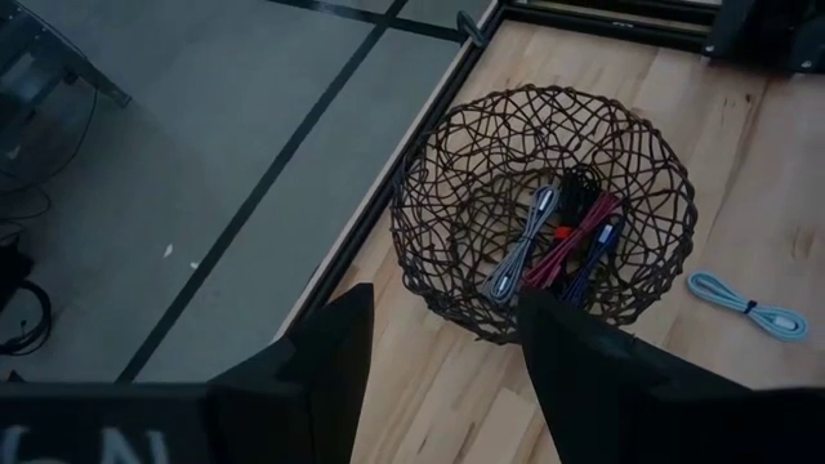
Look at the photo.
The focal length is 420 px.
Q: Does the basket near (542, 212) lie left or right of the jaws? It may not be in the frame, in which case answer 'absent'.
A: The side of the gripper that the basket near (542, 212) is on is the right.
